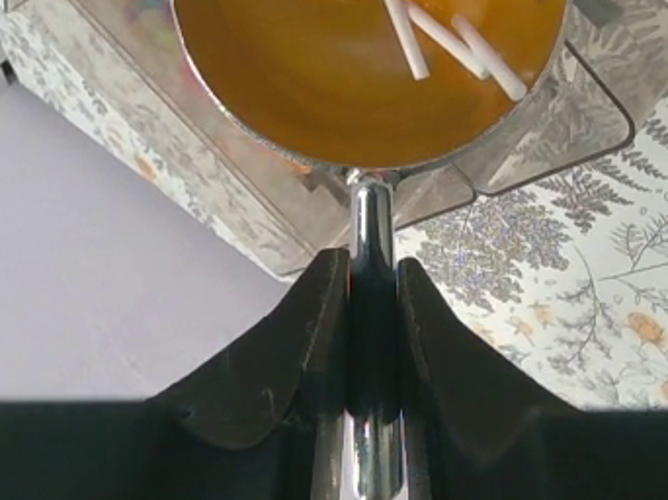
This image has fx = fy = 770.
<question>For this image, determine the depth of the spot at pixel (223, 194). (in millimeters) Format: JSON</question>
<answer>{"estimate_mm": 633}</answer>
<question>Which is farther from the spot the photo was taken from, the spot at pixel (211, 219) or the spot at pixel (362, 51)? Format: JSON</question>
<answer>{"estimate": "spot at pixel (211, 219)"}</answer>
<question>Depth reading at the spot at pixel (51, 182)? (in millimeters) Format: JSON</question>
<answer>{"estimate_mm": 787}</answer>
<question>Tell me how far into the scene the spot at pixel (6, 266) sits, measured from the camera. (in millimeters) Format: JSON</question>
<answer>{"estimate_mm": 747}</answer>
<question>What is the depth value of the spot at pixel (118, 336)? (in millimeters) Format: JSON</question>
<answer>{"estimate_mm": 719}</answer>
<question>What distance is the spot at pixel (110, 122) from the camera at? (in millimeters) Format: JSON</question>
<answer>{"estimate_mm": 688}</answer>
